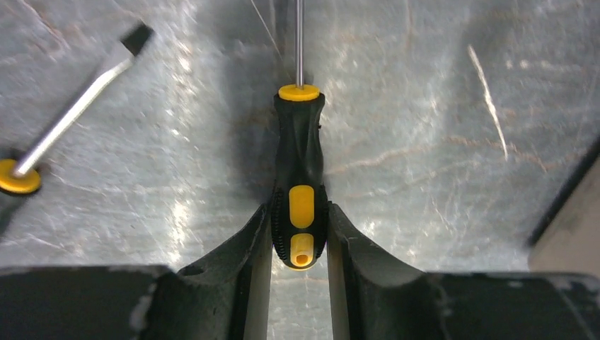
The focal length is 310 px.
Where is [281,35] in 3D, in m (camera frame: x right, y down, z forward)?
(-0.008, -0.047, 0.104)

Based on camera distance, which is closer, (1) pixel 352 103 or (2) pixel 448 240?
(1) pixel 352 103

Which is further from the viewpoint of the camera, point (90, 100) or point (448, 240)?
point (448, 240)

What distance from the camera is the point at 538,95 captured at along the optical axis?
13.5cm

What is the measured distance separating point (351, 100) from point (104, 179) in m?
0.11

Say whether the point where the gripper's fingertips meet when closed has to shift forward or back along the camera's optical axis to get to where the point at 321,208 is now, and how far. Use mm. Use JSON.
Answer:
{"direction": "back", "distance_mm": 19}

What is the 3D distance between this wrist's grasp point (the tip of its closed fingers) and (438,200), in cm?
7.8

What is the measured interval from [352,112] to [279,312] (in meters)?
0.16

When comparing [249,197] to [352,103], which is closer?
[352,103]

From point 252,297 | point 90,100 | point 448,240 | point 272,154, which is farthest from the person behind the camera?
point 448,240

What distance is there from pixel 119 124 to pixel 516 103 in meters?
0.17

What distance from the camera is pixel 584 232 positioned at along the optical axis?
6.39 inches

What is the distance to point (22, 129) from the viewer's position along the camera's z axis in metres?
0.11

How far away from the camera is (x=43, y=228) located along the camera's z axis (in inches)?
5.50

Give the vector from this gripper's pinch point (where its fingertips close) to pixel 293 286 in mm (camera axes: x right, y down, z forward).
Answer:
(-6, 56, 48)

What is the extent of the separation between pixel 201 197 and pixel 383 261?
3.69 inches

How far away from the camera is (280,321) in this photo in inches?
8.81

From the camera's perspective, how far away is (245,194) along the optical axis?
0.14 m

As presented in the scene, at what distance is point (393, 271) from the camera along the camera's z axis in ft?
0.23

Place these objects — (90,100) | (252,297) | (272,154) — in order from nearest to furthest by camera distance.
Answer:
1. (252,297)
2. (90,100)
3. (272,154)

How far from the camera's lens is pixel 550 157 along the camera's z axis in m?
0.16

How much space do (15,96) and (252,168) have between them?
86 millimetres

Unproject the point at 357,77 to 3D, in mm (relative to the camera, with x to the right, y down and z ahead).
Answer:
(20, -36, 118)

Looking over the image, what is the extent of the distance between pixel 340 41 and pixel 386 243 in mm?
123

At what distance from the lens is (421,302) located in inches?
1.47

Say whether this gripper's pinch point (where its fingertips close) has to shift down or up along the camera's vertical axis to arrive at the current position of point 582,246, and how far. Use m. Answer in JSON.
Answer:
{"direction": "down", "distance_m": 0.022}

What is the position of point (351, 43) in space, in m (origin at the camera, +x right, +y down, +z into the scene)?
(0.017, -0.046, 0.110)
